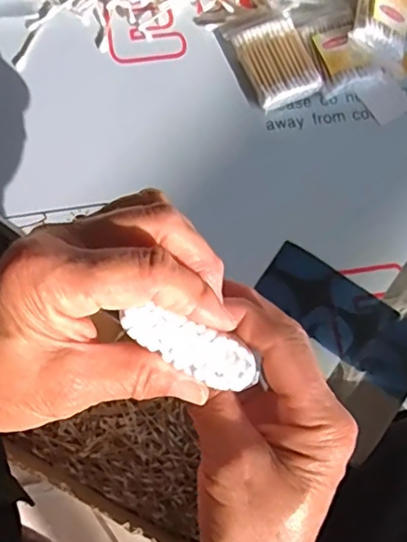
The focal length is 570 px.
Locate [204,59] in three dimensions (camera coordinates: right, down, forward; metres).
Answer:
(0.001, -0.190, 0.521)

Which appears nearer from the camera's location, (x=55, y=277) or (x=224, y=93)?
(x=55, y=277)

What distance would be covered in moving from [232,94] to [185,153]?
0.221ft

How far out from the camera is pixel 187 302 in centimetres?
21.3

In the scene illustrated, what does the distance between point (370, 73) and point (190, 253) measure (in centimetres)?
36.5

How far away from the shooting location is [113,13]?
535 millimetres

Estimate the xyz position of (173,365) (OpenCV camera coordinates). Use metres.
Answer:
(-0.012, 0.037, 0.222)

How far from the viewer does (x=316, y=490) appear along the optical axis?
0.22 meters

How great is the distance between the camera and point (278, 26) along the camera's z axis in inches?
20.42

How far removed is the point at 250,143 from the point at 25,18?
23.8cm

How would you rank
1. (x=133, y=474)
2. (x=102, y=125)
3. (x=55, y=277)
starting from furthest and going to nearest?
(x=133, y=474) > (x=102, y=125) > (x=55, y=277)

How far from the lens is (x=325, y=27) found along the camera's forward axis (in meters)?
0.52

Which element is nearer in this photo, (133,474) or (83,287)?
(83,287)

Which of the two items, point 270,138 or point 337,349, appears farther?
point 270,138

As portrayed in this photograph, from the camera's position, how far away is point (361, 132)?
51.2cm

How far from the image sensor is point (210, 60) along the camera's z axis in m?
0.52

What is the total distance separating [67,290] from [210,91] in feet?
1.18

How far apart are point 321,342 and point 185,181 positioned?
0.601ft

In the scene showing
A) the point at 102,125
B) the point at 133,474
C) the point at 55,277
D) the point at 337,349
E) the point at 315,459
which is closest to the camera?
the point at 55,277

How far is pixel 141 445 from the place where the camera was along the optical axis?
820 millimetres

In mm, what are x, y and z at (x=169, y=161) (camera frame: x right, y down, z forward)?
(-30, -96, 508)

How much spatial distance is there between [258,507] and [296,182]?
0.33m

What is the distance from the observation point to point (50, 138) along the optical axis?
49.9cm
